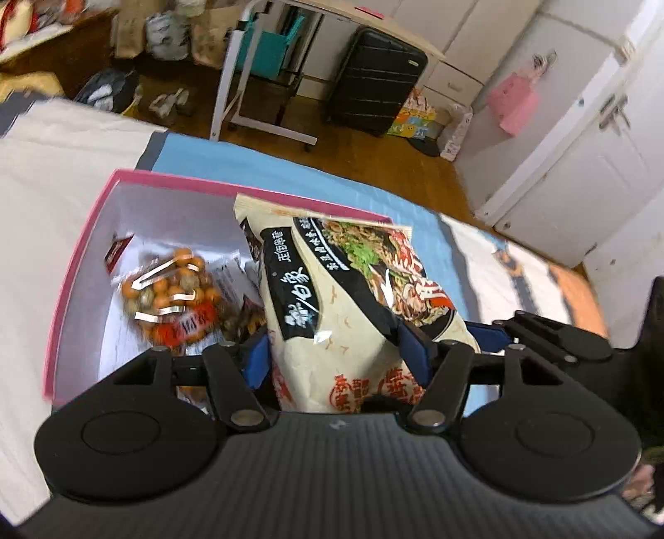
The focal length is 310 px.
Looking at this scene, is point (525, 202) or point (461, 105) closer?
point (525, 202)

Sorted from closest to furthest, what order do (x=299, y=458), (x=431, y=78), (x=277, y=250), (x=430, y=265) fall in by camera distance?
(x=299, y=458) < (x=277, y=250) < (x=430, y=265) < (x=431, y=78)

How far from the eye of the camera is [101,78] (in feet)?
1.991

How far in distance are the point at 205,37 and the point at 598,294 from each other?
2.591 m

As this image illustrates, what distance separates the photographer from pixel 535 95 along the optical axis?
3.551 feet

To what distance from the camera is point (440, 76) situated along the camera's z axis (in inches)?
57.57

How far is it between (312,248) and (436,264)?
356 mm

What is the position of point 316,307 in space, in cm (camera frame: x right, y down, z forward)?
(-0.9, 2.4, 14.0)

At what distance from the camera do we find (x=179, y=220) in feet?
0.918

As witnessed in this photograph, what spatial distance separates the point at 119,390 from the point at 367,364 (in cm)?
10.4

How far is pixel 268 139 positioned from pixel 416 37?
0.737 metres

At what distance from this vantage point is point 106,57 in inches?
25.44

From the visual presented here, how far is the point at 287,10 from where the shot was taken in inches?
46.51

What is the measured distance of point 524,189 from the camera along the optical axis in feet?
4.245

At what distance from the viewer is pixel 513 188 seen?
4.285 ft

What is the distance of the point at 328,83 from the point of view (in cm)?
147.6

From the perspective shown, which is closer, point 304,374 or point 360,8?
point 304,374

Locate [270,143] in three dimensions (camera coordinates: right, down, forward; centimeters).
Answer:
(-27.0, -45.9, 119.9)

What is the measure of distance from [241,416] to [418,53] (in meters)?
1.533

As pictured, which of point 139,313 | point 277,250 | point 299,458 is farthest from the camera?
point 139,313

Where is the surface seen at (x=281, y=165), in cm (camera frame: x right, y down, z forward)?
(-8.5, -14.0, 46.5)

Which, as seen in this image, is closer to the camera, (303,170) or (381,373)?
(381,373)

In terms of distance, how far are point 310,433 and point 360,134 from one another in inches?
63.43
